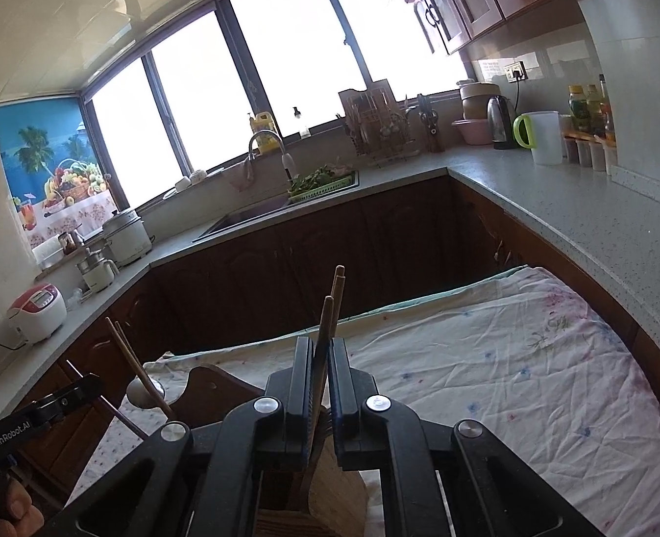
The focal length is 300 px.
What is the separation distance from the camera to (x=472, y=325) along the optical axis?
14.70 inches

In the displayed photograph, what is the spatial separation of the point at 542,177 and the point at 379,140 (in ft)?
2.840

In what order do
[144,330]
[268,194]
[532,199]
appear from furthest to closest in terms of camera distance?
[268,194]
[144,330]
[532,199]

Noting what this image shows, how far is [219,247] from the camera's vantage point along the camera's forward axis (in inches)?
49.01

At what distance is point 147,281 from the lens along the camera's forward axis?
1285 mm

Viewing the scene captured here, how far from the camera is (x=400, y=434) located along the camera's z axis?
67mm

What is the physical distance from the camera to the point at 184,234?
164.5 centimetres

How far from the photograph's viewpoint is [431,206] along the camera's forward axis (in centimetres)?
108.9

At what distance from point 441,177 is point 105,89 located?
244.5 centimetres

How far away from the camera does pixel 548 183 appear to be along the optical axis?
58.0 centimetres

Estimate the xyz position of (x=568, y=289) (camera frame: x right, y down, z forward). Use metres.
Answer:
(0.354, 0.030, 0.343)

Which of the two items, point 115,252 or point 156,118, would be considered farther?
point 156,118

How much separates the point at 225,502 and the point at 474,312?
1.358 feet

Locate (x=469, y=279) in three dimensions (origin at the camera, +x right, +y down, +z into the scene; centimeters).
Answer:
(55.5, 4.5, 111.0)

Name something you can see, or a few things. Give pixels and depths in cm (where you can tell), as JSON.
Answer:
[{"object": "sink", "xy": [250, 215]}, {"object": "spoon", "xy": [142, 392], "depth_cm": 20.3}, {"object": "grey counter", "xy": [554, 205], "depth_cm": 47.2}]

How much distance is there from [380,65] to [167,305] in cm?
179.5

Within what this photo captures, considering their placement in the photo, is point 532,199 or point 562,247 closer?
point 562,247

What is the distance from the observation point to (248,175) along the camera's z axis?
1615 millimetres
